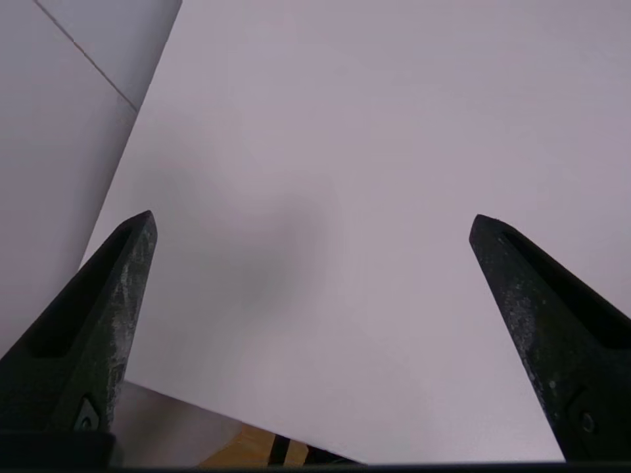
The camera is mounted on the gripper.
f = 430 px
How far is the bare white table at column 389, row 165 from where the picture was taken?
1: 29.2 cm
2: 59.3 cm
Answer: 1
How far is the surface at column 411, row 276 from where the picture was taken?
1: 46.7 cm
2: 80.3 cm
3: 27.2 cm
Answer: 3
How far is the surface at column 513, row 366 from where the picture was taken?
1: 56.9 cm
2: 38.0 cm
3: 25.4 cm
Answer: 3
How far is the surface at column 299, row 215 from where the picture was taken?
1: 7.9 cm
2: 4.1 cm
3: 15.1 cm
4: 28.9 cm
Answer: 4
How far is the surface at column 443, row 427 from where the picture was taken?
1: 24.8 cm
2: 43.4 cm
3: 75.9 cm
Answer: 1
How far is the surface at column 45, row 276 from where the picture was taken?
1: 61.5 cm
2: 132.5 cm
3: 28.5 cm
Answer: 3
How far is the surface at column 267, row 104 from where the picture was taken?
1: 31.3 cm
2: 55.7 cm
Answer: 1
